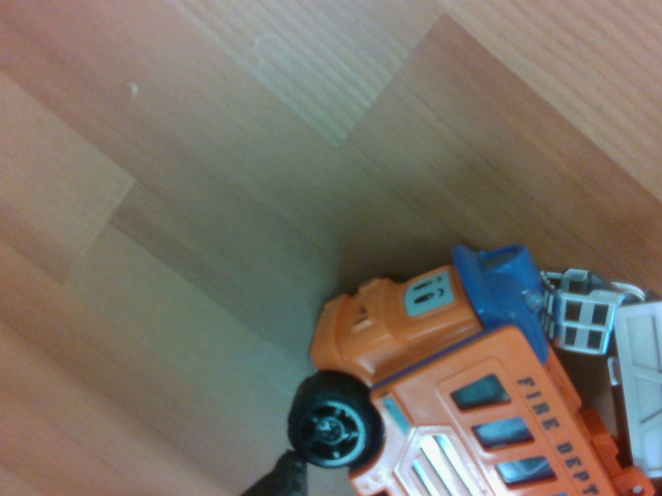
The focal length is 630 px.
### what is distance of the point at (504, 76) to the camera
Use a full sentence.
The z-distance from the camera to the point at (504, 76) is 140 millimetres.

### Measure the orange fire truck at (465, 392) to the point at (504, 76), straight line. Use a full sentence.
The point at (504, 76) lies at a distance from the orange fire truck at (465, 392) of about 69 millimetres.

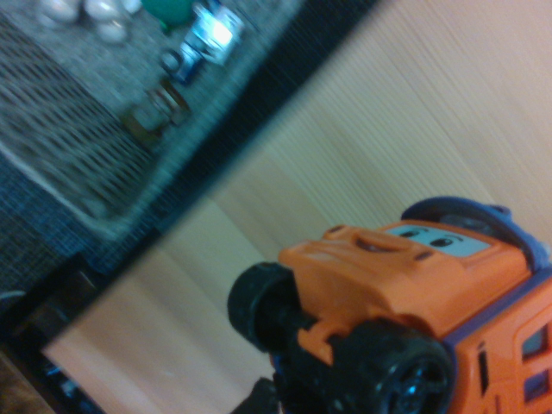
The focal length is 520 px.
### what is distance of the point at (507, 200) to the camera
Use a full sentence.
The z-distance from the camera to the point at (507, 200) is 374 millimetres.

### Measure the point at (507, 200) to the point at (276, 244), straight line. Use a full sentence.
The point at (276, 244) lies at a distance from the point at (507, 200) of about 167 millimetres.

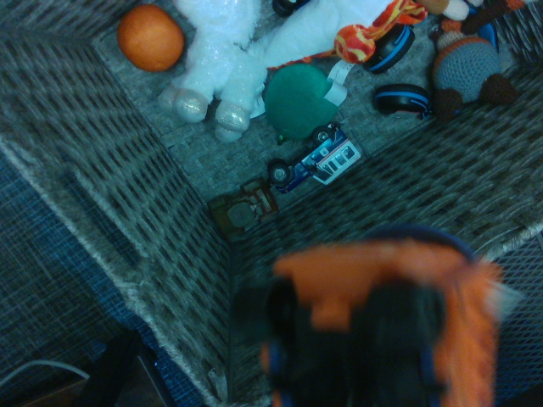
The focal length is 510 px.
### what is distance of the point at (361, 118) to the camera
Use a full sentence.
The z-distance from the camera to the point at (361, 118) is 504 millimetres.

### Measure the point at (264, 168) to the point at (398, 45), straight line. Use a full sentence.
The point at (398, 45) lies at a distance from the point at (264, 168) of about 168 millimetres.

